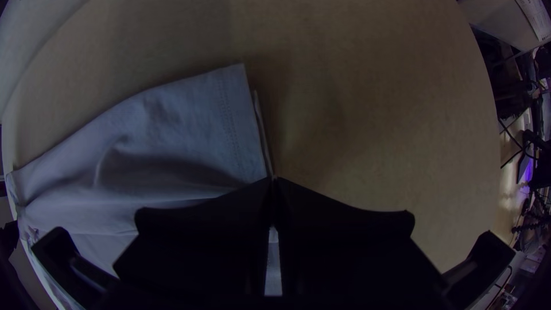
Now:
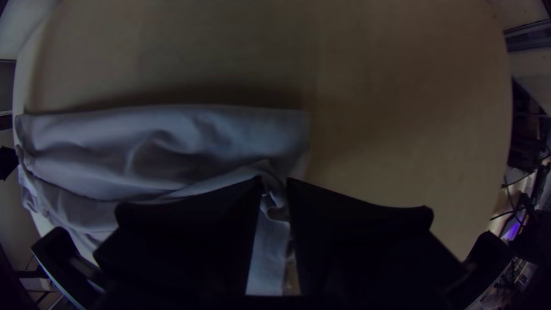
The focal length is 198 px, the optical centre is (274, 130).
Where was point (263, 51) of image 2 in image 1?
[198, 45]
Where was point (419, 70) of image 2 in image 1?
[352, 21]
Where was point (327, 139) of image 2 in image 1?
[274, 105]
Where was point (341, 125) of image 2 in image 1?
[284, 88]
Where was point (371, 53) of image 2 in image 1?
[297, 19]
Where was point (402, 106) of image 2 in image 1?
[345, 55]
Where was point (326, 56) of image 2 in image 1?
[254, 33]
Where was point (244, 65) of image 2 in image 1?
[184, 61]
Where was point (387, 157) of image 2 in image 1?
[347, 108]
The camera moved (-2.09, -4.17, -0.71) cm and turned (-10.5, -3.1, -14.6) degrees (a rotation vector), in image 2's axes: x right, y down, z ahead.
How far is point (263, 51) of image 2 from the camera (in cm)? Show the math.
Match in image 1: (198, 45)
Lens distortion: too large to triangulate
Estimated depth: about 11.7 cm
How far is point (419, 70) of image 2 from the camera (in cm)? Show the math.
Match in image 1: (352, 21)
Lens distortion: too large to triangulate
Estimated depth: about 11.5 cm
